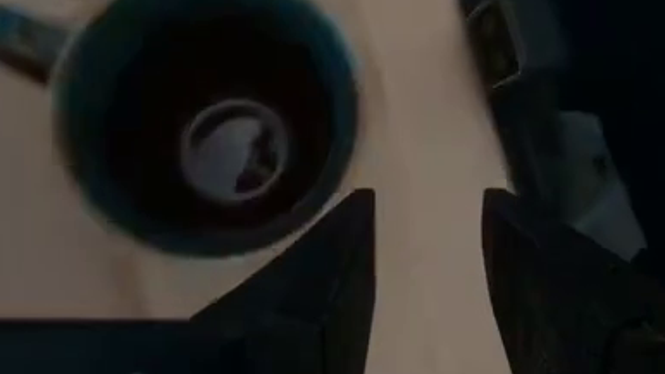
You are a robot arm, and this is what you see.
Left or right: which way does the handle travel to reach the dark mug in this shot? right
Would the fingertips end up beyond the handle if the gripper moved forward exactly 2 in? no
